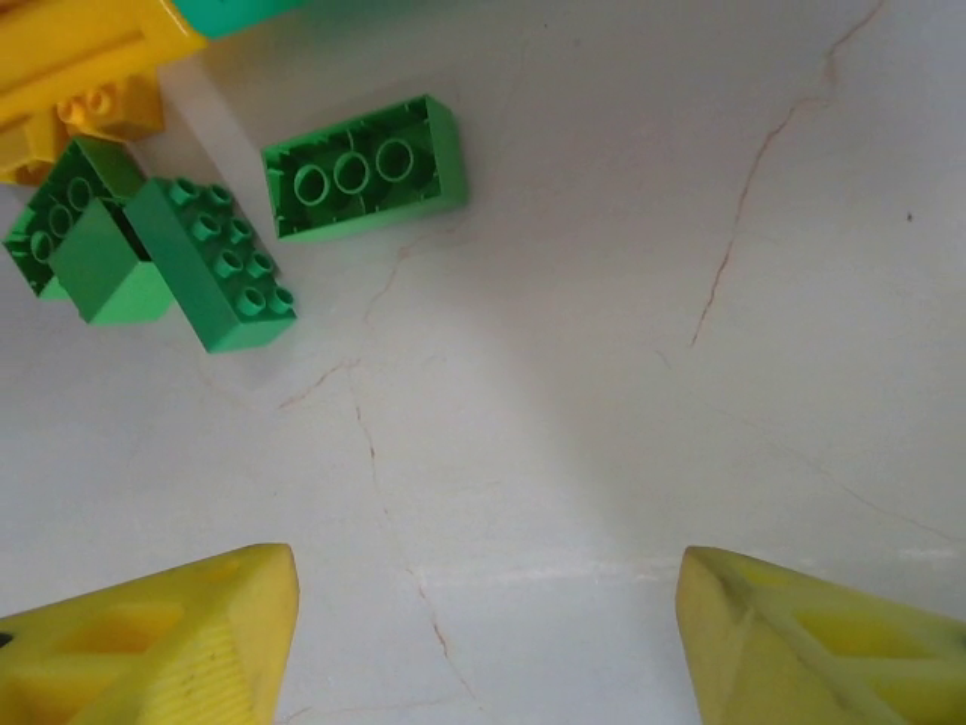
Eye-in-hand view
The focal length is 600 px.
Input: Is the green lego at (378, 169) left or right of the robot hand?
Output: Left.
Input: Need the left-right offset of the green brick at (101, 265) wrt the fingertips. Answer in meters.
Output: 0.144 m left.
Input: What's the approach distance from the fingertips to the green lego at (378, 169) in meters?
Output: About 0.124 m.
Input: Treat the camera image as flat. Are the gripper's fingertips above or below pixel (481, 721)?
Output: Above.
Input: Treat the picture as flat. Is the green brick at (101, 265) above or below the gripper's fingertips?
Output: Above.
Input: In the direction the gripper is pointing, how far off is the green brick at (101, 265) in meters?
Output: About 0.142 m.
